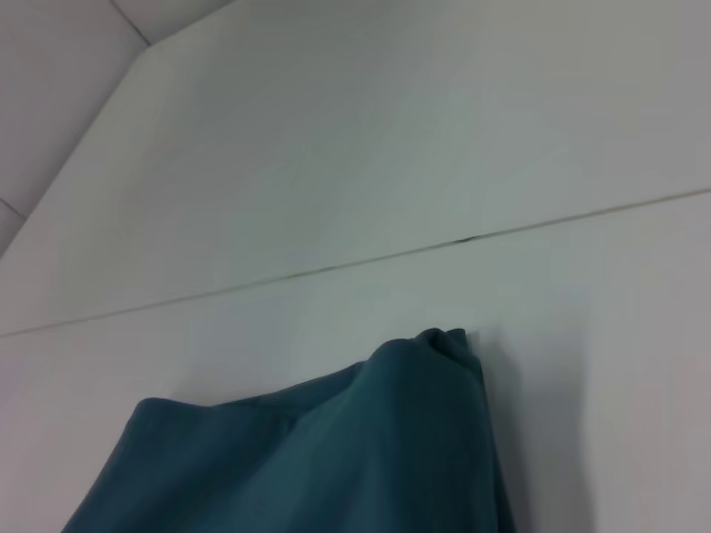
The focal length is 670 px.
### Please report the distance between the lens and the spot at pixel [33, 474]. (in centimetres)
52.9 centimetres.

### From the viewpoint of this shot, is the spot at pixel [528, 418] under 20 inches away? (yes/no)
Yes.

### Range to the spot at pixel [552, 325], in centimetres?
34.7 centimetres.

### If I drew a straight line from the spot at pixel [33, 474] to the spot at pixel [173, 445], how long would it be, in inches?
6.5 inches.

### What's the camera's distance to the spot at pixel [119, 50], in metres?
1.141 metres.

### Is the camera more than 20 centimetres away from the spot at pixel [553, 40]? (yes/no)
Yes.

